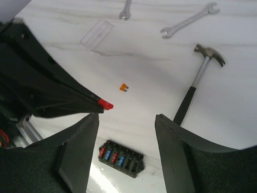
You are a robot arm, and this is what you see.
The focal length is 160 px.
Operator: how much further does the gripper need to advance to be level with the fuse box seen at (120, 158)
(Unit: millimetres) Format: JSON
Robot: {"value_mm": 35}
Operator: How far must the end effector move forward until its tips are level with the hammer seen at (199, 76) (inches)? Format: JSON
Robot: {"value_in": 7.8}
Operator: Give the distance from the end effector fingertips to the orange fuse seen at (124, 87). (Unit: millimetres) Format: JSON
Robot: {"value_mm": 268}
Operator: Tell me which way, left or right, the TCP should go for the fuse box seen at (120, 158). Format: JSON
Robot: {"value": "left"}
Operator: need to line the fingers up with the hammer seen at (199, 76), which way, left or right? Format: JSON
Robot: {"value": "right"}
